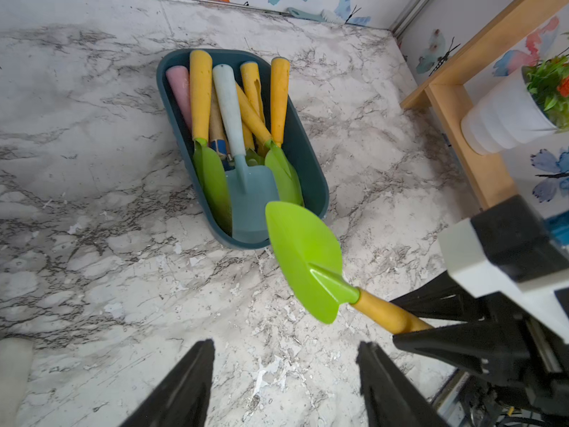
To grab the pale blue scoop-shaped shovel, do I steer left or right?
Left
To grab the dark teal storage box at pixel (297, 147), do I steer left or right?
Right
How far does the hand need to go straight ahead to be even with the dark teal storage box? A rough figure will do.
~29 cm
Along the approach axis only, how far from the fingertips to the pale blue scoop-shaped shovel? A rough figure will do.
~21 cm
